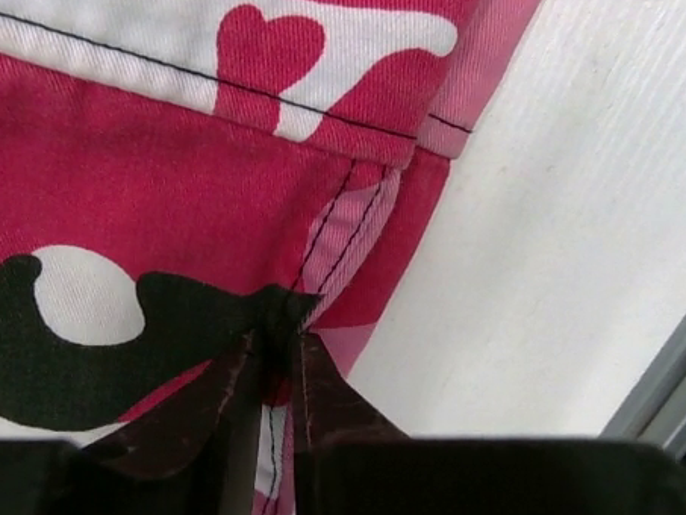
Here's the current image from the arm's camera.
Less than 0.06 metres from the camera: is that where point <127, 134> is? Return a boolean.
false

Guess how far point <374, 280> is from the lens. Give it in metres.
0.155

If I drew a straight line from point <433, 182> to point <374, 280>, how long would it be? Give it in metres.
0.029

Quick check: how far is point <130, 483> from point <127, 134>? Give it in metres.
0.099

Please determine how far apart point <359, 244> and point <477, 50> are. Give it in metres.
0.051

